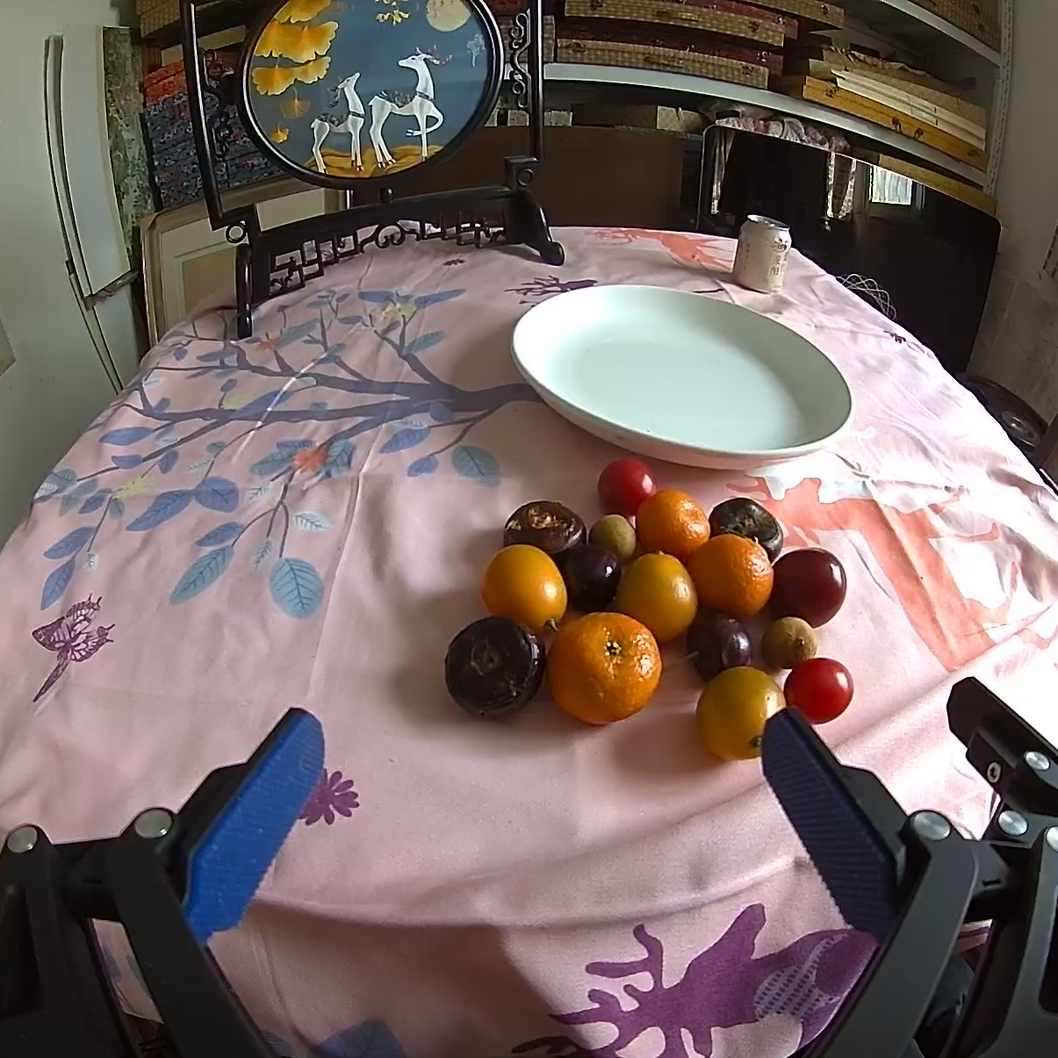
Q1. How distant is the white plate at (669, 374) from the dark purple round fruit at (493, 659)?
A1. About 0.281 m, straight-line.

Q2. Estimate how far from the lens the dark purple round fruit at (493, 659) is.
A2. It's roughly 0.207 m from the lens.

Q3. In the real world, how wide is the dark purple round fruit at (493, 659)?
A3. I'd say 0.039 m.

Q4. The white plate is how far from the camera?
A4. Estimated at 0.388 m.

